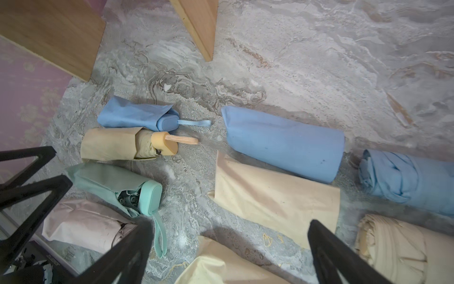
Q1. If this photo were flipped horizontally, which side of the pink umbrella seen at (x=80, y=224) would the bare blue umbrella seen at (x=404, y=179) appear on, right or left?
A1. left

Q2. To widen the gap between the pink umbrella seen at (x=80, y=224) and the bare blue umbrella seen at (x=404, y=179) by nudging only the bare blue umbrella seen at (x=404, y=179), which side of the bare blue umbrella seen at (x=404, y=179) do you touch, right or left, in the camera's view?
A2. left

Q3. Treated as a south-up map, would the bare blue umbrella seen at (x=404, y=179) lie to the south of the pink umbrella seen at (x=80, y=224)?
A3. yes

